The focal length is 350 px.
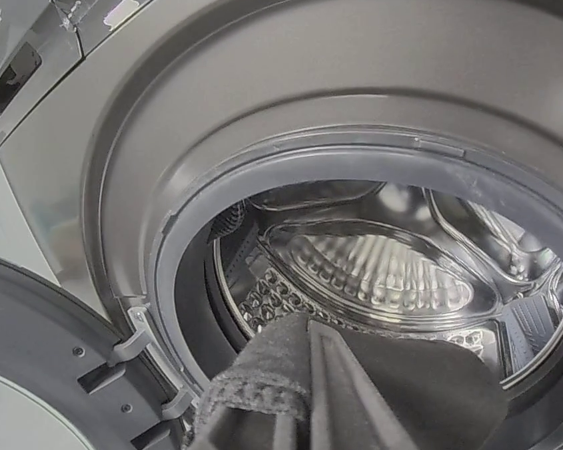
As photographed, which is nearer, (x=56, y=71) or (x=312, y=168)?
(x=312, y=168)

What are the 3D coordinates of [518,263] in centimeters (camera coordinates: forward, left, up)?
(44.5, -33.6, -7.1)

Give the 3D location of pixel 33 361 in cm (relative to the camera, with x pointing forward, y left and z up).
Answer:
(24.8, 19.9, -12.0)

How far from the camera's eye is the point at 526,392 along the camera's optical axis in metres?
0.258

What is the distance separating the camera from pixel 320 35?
133 millimetres

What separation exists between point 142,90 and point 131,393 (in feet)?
0.837

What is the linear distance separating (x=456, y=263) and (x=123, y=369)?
0.439 meters

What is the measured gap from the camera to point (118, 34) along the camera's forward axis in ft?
0.528

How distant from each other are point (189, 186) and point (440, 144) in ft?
0.460

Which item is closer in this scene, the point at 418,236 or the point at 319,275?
the point at 418,236

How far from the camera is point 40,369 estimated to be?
25.1cm

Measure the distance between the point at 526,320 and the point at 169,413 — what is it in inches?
17.04

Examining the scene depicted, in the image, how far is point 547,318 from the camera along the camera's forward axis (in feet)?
1.231

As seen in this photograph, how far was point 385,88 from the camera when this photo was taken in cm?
13.6

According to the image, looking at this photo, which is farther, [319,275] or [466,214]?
[319,275]

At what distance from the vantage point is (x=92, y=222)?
266 millimetres

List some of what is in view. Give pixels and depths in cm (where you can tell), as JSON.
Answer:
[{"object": "drum", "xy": [374, 271], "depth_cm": 54.3}, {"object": "cloth", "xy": [428, 386]}]

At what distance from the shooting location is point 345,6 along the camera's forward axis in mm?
121
